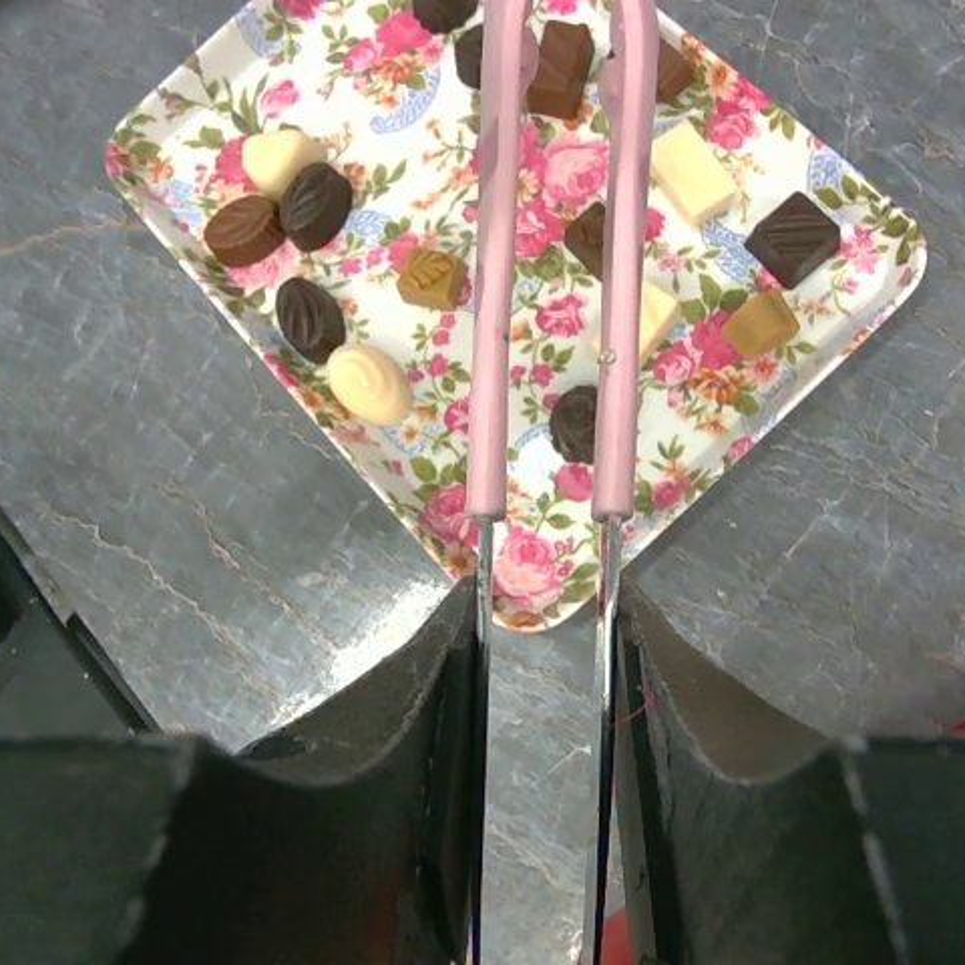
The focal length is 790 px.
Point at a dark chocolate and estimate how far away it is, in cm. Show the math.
Position in the image: (571, 423)
Edges: (570, 460), (574, 388)
Size in pixels = √((574 − 570)² + (460 − 388)²) = 72 px
True size ≈ 2.7 cm
Depth = focal length × true size / size in pixels = 790 × 2.7 / 72 = 29.6 cm
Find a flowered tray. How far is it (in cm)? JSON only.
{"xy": [348, 71], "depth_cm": 34.7}
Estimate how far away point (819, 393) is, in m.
0.29
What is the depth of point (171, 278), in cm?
34.6
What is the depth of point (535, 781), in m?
0.28
